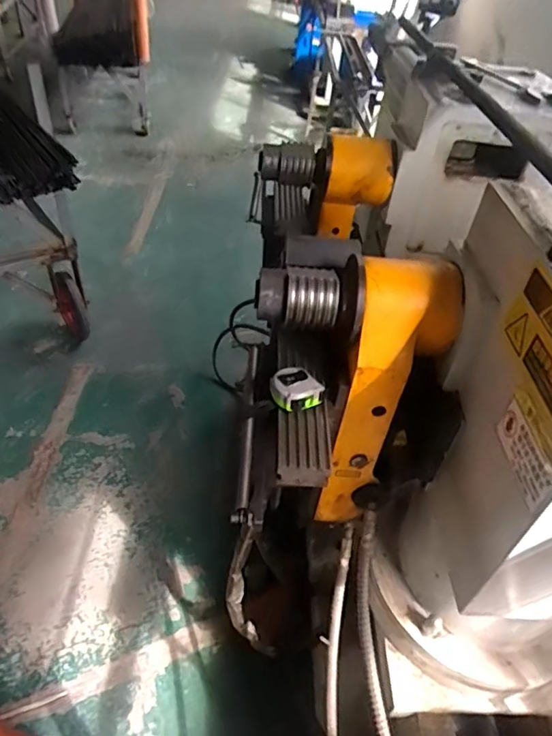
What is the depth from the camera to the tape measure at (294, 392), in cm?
67.6
